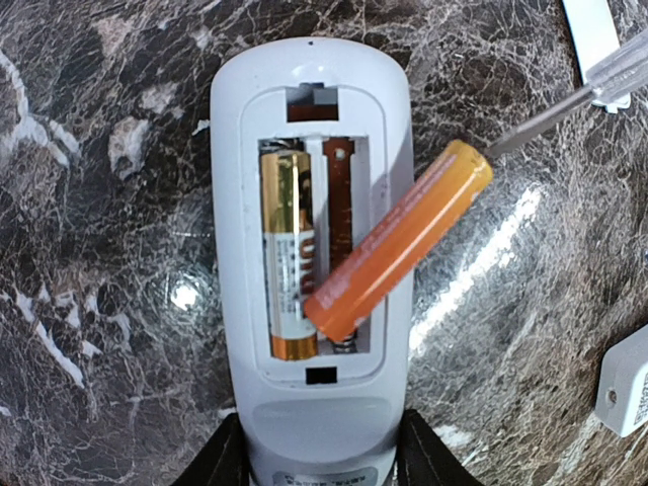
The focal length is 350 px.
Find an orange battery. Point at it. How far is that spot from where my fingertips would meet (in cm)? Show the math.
Where the fingertips would meet: at (323, 428), depth ≈ 9.2 cm
Orange battery: at (447, 189), depth ≈ 5.8 cm
Ahead = object depth − fingertip depth = 5.8 − 9.2 = -3.4 cm
Right of the fingertips ≈ 2.1 cm
Down from the fingertips ≈ -6.4 cm
Total distance = √(ahead² + right² + down²) = √((-3.4)² + 2.1² + (-6.4)²) = 7.5 cm
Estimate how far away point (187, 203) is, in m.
0.085
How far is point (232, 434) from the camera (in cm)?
7.9
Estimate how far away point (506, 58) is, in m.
0.082
